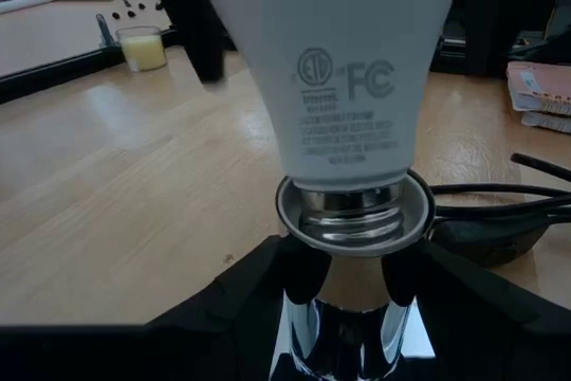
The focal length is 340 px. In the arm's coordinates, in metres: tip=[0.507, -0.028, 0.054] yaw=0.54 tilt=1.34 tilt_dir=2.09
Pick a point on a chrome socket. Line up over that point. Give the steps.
Chrome socket: at (338, 339)
Spot straight below the gripper: (334, 349)
Gap right in the picture: about -0.003 m
Gap up in the picture: about -0.023 m, after correcting for the viewing angle (in raw pixels, the point is above the landing spot)
Picture right, in the arm's axes = (cos(yaw), sin(yaw)) = (cos(0.54), sin(0.54)) = (0.858, 0.514)
Picture up, in the arm's axes = (-sin(yaw), cos(yaw)) = (-0.514, 0.858)
Move = gap right * picture right + gap up * picture up = -0.003 * (0.858, 0.514) + (-0.023) * (-0.514, 0.858) = (0.009, -0.021) m
Goal = tip + move = (0.507, -0.028) + (0.009, -0.021) = (0.516, -0.049) m
Distance to move = sqrt(0.009^2 + (-0.021)^2) = 0.023 m
Already lined up (within 0.02 m)? 0.023 >= 0.02, so no
